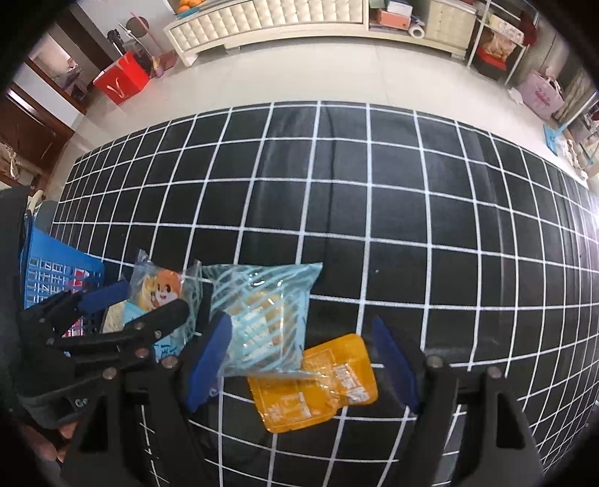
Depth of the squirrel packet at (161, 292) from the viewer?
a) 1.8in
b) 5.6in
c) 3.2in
b
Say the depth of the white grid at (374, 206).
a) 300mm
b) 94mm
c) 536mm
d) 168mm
d
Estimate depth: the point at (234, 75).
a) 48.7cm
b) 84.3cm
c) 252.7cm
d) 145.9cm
b
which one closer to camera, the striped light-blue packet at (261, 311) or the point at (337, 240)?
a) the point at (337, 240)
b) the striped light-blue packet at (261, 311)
b
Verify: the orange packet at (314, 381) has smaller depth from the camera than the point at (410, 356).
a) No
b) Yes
a
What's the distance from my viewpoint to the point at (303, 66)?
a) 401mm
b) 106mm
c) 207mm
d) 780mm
d
